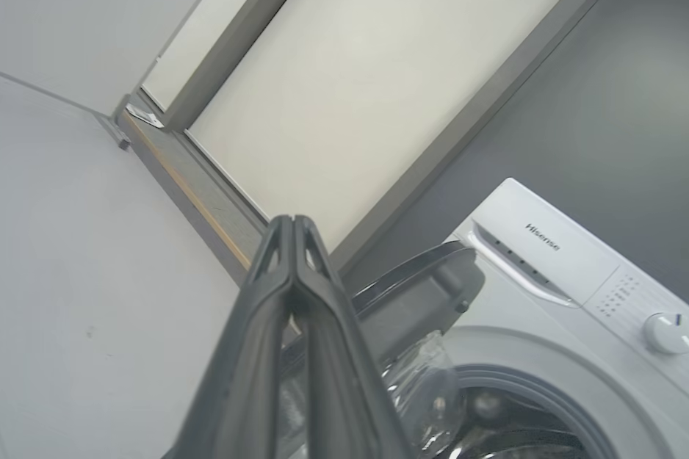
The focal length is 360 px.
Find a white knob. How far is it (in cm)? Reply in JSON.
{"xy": [665, 332], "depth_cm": 46.5}
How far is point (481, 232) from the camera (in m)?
0.600
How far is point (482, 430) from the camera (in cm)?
56.2
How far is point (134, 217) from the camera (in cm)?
144.2
